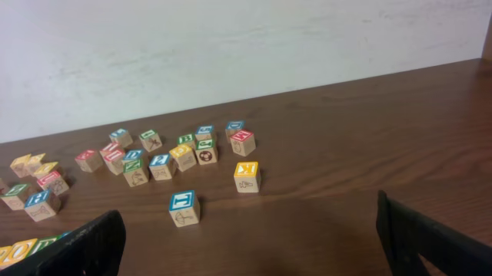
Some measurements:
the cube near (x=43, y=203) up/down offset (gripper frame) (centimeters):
17 down
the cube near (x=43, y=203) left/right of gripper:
left
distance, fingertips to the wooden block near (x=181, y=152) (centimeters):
33
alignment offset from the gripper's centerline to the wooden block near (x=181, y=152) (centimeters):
10 left, then 12 down
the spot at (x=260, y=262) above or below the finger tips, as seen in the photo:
below
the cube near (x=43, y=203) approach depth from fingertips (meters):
0.21
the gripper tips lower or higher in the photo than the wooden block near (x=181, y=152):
lower
